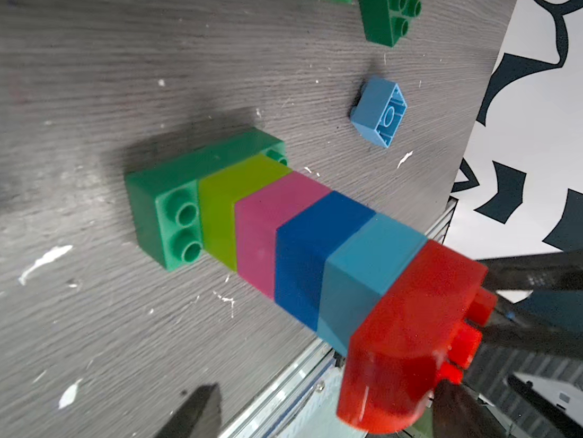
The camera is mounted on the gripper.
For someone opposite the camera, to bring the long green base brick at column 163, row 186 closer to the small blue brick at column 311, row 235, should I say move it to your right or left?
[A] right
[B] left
[B] left
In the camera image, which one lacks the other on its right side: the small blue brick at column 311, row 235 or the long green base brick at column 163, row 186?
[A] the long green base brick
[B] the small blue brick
[B] the small blue brick
